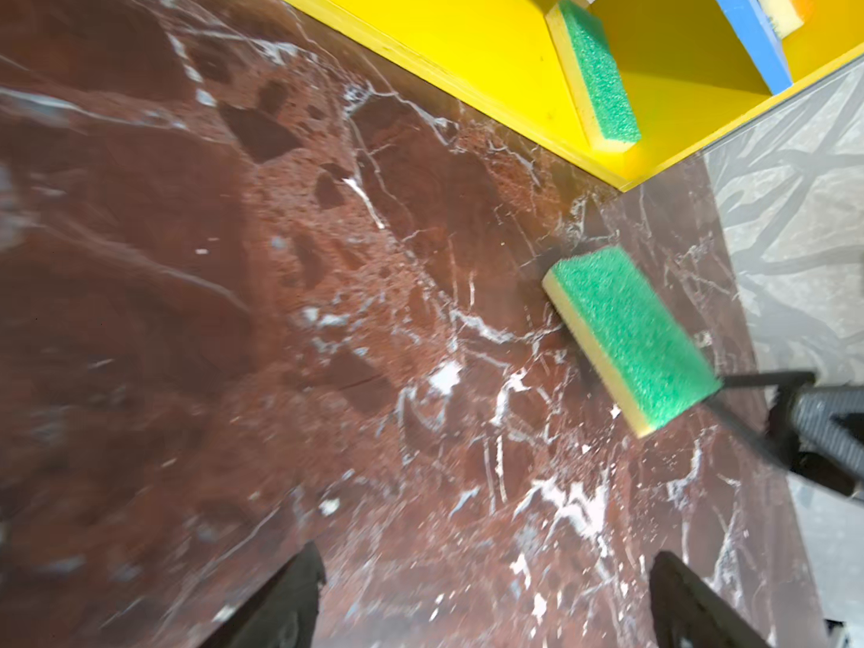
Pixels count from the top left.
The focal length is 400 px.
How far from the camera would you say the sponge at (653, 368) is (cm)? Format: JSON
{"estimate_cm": 24.9}

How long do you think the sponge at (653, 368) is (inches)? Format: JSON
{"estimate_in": 4.5}

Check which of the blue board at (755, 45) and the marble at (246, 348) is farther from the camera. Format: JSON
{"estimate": "blue board"}

